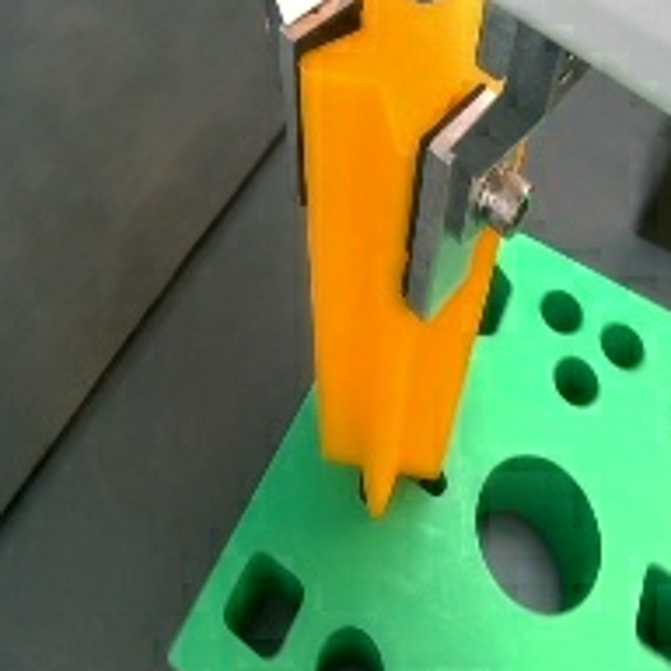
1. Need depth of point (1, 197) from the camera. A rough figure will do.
Looks like 29 centimeters.
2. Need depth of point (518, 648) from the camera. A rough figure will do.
Looks like 21 centimeters.
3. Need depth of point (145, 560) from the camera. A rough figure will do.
Looks like 28 centimeters.
